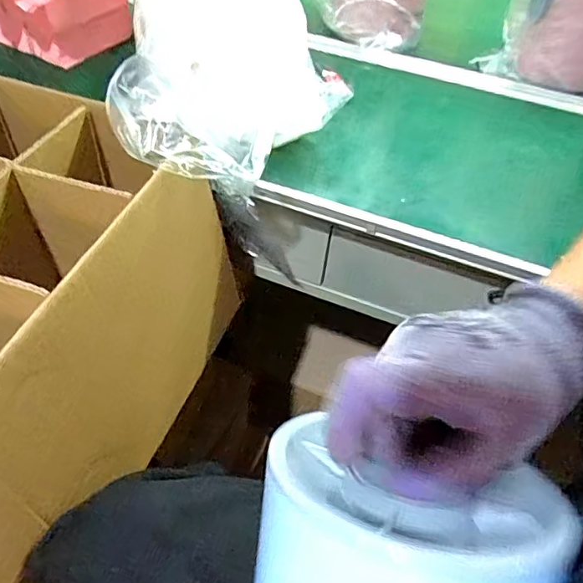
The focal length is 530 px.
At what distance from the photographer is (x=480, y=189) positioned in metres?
0.640

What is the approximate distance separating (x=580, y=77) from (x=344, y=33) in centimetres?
36.2

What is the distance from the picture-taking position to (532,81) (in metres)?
0.817

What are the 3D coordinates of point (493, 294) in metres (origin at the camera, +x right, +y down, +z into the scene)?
(0.218, 0.004, 0.589)

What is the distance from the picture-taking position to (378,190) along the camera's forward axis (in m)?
0.611

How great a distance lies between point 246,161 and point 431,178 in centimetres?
23.2

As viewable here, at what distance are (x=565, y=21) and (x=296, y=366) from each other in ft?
2.329

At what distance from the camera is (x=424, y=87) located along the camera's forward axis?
78.0cm

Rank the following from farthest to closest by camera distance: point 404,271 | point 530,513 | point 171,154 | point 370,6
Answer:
point 370,6 → point 404,271 → point 171,154 → point 530,513

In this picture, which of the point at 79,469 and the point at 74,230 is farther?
the point at 74,230

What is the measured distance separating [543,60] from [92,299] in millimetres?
729

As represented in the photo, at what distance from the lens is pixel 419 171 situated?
63.7cm

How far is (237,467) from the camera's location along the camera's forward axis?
964 mm

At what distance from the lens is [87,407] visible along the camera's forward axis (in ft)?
1.383

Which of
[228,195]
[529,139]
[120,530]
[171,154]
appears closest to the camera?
[120,530]

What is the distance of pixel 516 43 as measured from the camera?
77.3 centimetres

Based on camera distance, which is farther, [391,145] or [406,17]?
[406,17]

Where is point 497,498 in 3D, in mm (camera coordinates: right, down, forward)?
(98, 99, 253)

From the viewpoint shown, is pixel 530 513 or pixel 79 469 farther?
pixel 79 469

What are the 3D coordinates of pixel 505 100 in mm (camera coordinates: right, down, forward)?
(298, -264, 774)

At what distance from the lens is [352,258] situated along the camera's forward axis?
638mm

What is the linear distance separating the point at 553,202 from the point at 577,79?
1.089 feet

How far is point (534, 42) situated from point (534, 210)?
0.947ft
